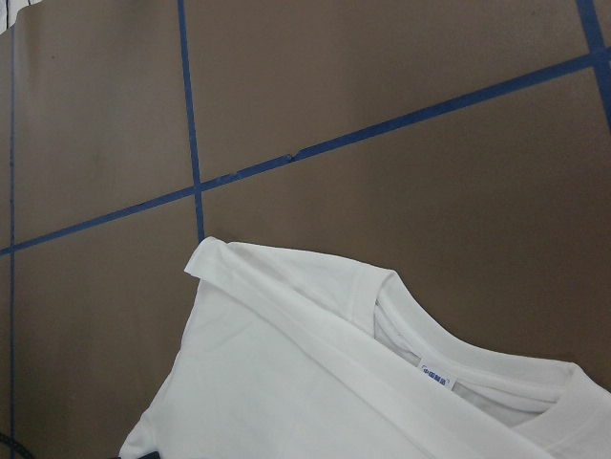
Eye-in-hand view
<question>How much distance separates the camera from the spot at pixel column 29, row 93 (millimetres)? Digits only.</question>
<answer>700</answer>
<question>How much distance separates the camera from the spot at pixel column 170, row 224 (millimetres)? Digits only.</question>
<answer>507</answer>
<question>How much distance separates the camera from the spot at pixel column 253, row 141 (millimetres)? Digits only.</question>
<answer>461</answer>
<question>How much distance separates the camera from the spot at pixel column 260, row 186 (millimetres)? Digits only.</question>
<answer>449</answer>
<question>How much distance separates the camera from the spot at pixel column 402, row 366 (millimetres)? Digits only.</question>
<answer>359</answer>
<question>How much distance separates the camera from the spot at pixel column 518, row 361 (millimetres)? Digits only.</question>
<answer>321</answer>
